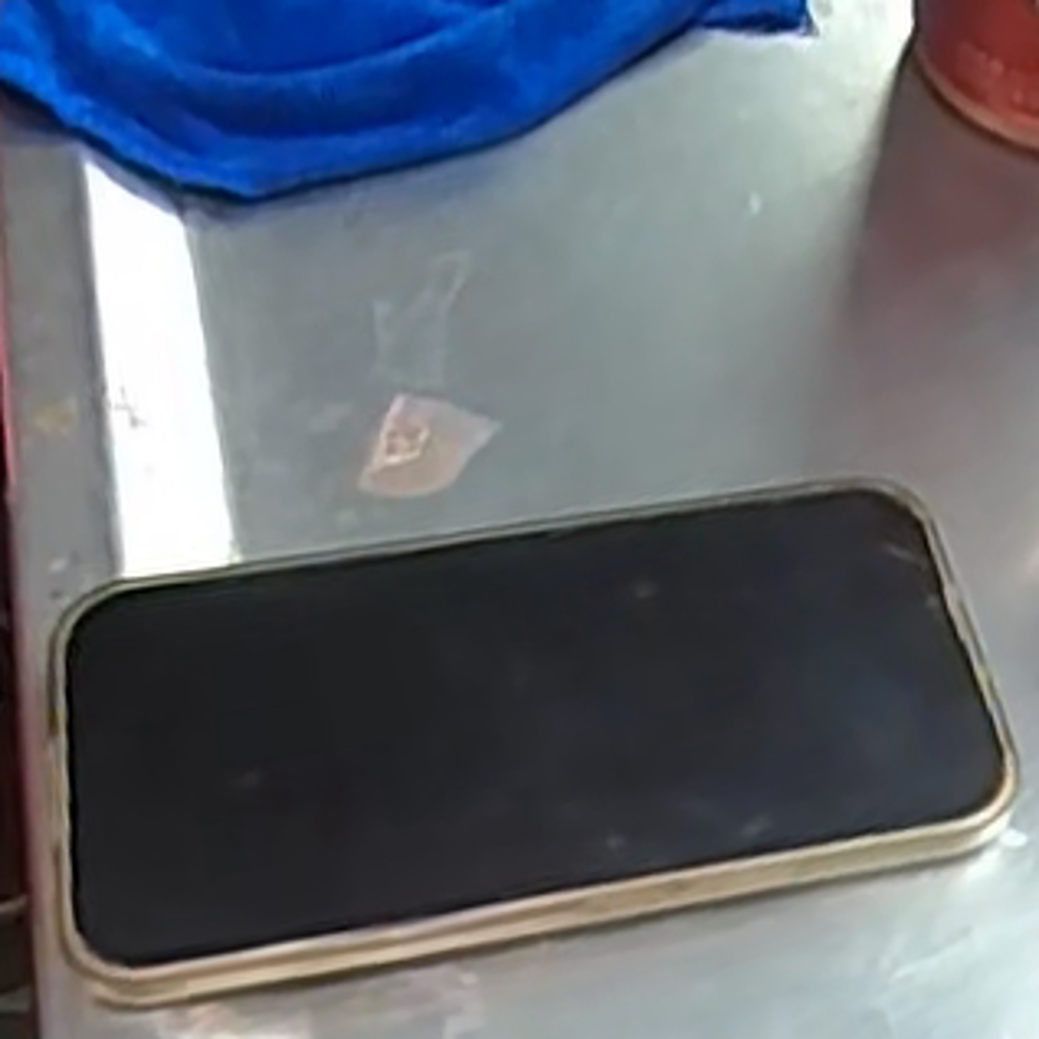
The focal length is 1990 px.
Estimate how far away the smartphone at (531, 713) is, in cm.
34.7
